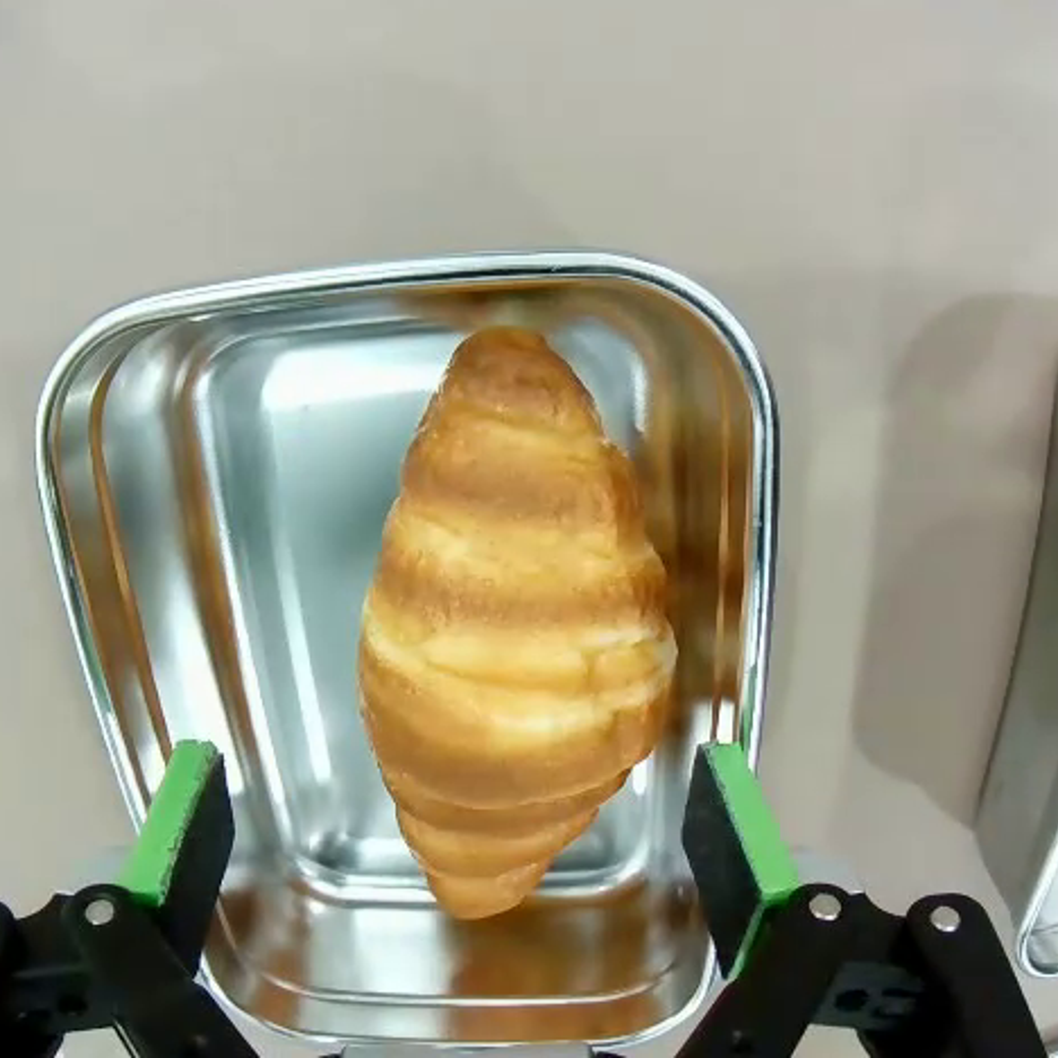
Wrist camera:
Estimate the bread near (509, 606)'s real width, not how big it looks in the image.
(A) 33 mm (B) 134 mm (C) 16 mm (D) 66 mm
(D)
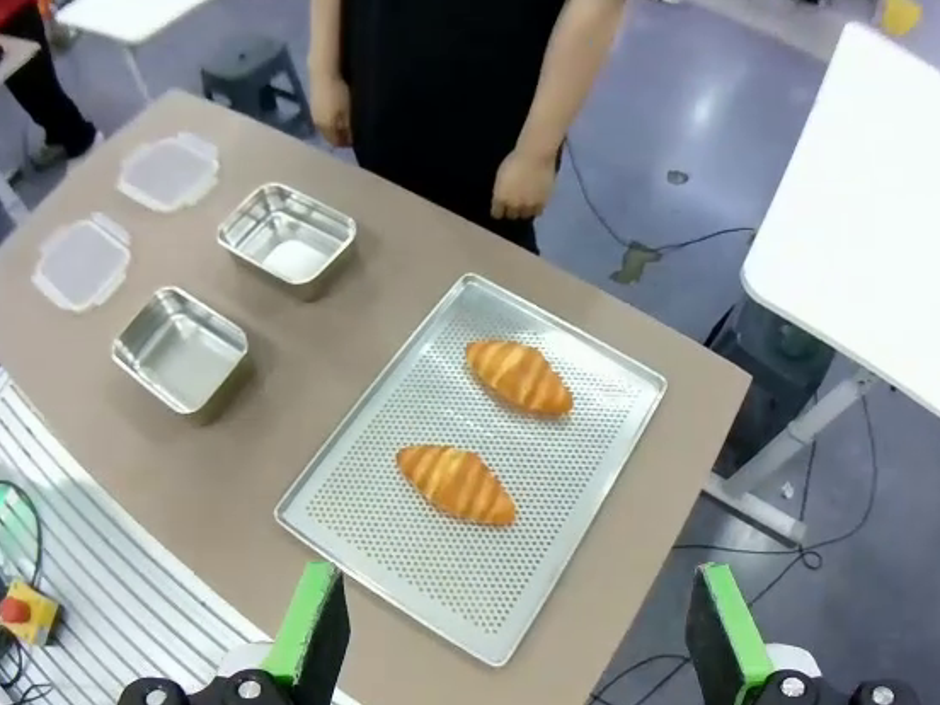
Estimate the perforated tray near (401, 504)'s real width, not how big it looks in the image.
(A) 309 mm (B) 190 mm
(A)
